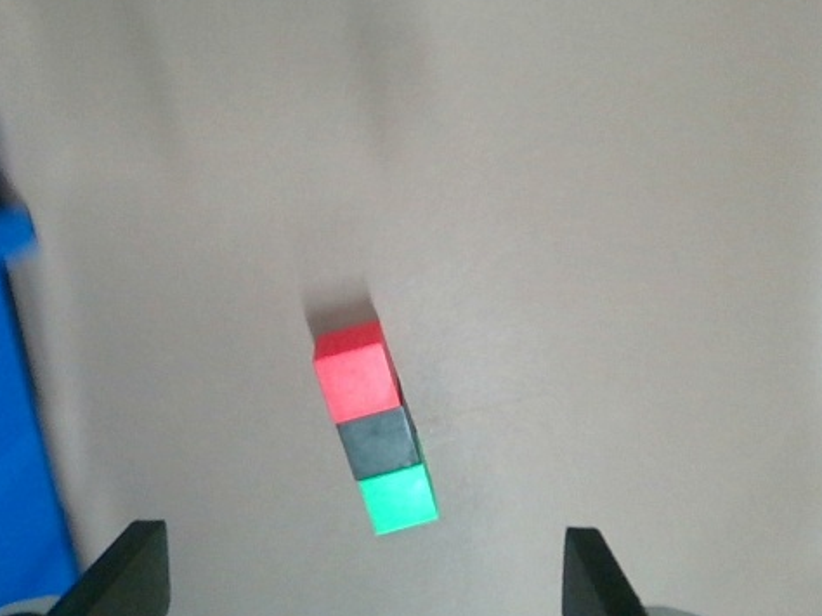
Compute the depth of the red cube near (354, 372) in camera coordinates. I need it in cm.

32.9 cm

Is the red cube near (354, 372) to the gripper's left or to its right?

left

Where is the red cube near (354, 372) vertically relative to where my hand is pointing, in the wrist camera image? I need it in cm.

2.0 cm up

